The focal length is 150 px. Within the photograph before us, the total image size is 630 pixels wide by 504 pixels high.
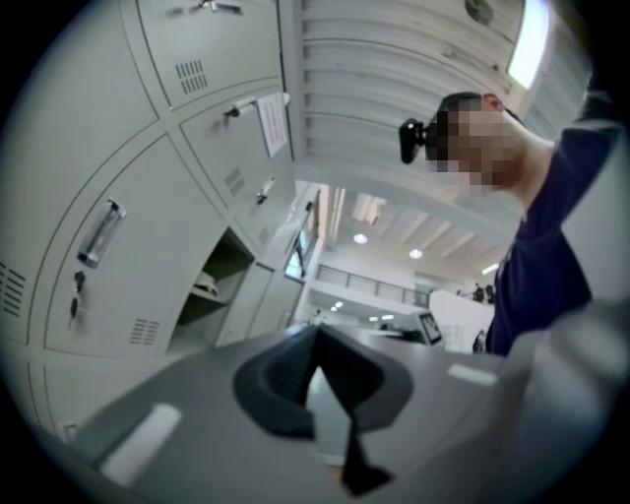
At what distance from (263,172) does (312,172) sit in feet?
4.19

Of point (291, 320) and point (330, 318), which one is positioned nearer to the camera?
point (291, 320)

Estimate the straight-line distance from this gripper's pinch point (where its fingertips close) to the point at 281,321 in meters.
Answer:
0.55

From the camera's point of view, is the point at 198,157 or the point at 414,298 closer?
the point at 198,157

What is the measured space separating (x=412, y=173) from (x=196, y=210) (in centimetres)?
199.7

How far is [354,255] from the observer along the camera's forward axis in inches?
253.47

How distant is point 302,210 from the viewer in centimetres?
247.3

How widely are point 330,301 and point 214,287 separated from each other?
5851 mm

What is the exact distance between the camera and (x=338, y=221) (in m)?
5.52

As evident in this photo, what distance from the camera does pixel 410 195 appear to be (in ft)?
4.67

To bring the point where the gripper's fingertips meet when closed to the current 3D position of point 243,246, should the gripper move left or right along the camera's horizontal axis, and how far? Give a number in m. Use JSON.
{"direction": "left", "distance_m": 0.289}

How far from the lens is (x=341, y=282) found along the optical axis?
6.01m

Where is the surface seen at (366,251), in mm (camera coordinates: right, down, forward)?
(2160, 34, 6420)

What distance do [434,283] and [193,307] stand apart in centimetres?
810.3

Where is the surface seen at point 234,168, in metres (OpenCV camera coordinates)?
(-0.237, -0.233, 0.356)

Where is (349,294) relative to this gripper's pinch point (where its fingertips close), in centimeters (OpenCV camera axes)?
(127.8, 174.4, 569.8)

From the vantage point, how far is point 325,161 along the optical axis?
1.58 metres

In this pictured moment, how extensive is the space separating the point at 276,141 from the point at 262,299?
2.098 feet

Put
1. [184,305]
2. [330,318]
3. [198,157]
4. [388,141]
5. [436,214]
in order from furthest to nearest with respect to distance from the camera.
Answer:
[330,318] → [436,214] → [388,141] → [184,305] → [198,157]

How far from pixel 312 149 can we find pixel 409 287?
6551 mm

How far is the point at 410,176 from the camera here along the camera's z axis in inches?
57.87

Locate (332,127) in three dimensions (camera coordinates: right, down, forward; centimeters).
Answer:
(14.7, -130.5, 129.3)

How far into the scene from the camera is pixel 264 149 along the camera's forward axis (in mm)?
445

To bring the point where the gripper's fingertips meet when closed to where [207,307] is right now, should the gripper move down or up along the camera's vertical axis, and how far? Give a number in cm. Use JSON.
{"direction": "down", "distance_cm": 20.5}

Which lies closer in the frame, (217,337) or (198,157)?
(198,157)

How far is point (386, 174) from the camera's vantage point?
147.4cm

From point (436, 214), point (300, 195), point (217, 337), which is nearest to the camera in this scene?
point (217, 337)
